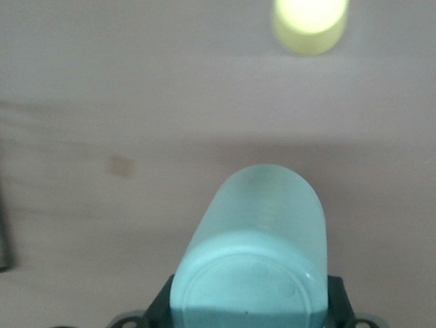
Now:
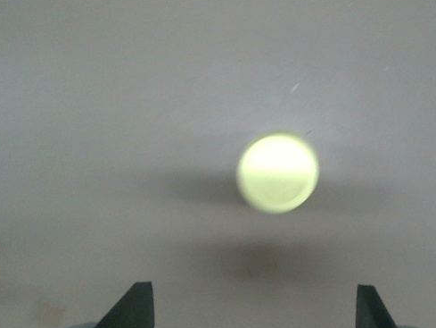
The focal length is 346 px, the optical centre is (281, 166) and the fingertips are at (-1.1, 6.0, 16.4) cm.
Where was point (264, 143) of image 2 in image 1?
out of view
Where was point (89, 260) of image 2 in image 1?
[149, 116]
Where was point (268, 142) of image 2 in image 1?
out of view
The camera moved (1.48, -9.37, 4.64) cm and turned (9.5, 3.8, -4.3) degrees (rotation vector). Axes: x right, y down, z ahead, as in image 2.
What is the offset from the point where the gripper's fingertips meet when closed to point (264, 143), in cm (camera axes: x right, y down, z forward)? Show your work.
Match in image 1: out of view, so can't triangulate
Depth by eye ≈ 25.3 cm
Right of the camera = (x − centre x) × depth / focal length = (264 − 281) × 25.3 / 346 = -1.2 cm
Down from the camera = (y − centre y) × depth / focal length = (143 − 166) × 25.3 / 346 = -1.7 cm
From the fingertips = (right, down, depth) − fingertips = (-1.2, -1.7, 25.3) − (-1.1, 6.0, 16.4) = (-0.1, -7.7, 8.9) cm
Between the fingers? no
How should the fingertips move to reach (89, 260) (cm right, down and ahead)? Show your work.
Match in image 1: (149, 116)
Lens distortion: small
With the camera's turn undone = (149, 116) rotated by (-9.5, -3.8, 4.3) degrees = (126, 162)
Disparity in y = 162 − 260 = -98 px
Pixels from centre = 162 − 166 = -4 px
Depth = (focal length × move down − pixels from centre × move ahead) / disparity = (346 × (-9.37) − (-4) × 4.64) / (-98) = (-3242.02 − (-18.56)) / (-98) = -3223.46 / (-98) = 32.9 cm
Right of the camera ≈ -18.4 cm
Down from the camera ≈ 9.0 cm
From the fingertips = (right, down, depth) − fingertips = (-18.4, 9.0, 32.9) − (-1.1, 6.0, 16.4) = (-17.3, 3.0, 16.5) cm
Between the fingers? no
